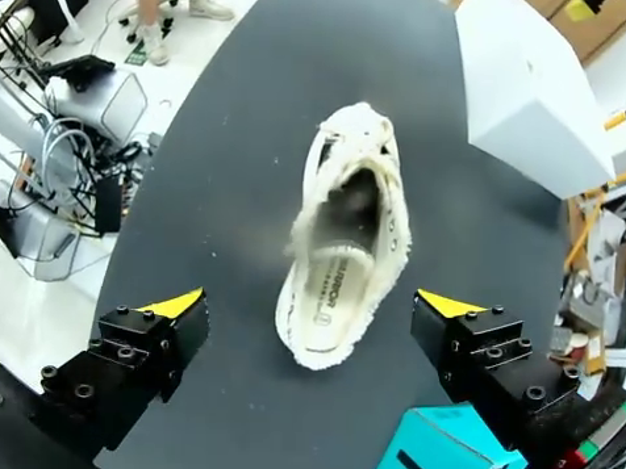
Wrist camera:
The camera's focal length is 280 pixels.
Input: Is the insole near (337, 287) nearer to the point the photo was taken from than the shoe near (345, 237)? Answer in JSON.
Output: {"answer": false}
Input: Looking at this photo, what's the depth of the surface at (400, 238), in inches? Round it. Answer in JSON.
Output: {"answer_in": 8}
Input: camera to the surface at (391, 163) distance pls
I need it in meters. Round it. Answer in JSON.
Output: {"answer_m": 0.22}
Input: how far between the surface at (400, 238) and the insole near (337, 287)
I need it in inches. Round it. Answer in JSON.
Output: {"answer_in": 3}
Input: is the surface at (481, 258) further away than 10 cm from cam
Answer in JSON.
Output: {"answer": true}
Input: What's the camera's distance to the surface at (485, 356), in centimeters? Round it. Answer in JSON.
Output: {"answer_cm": 6}
